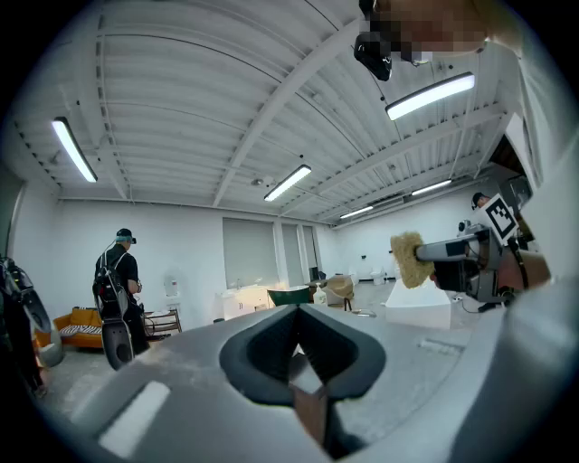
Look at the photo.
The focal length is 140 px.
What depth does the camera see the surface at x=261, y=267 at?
141.3in
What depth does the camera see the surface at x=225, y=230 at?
123.7in
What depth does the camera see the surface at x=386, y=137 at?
63.4in
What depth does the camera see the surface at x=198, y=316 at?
87.7in
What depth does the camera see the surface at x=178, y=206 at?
96.4in
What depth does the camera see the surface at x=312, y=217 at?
188.4in
